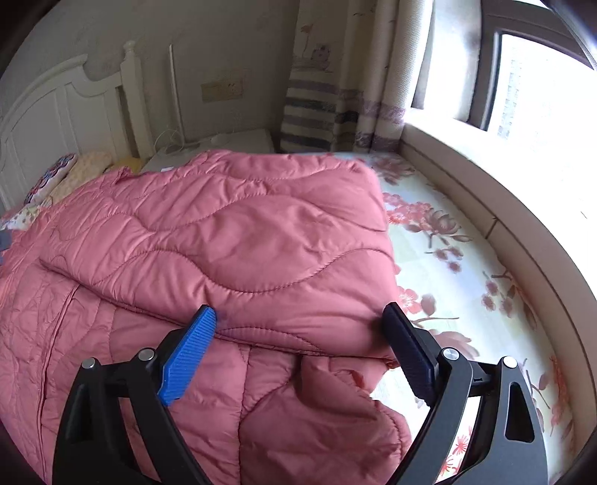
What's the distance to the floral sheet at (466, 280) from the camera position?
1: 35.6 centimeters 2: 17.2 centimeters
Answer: 2
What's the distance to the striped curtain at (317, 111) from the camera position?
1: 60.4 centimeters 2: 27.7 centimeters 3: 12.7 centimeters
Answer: 1
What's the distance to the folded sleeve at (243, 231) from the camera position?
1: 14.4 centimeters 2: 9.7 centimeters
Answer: 1
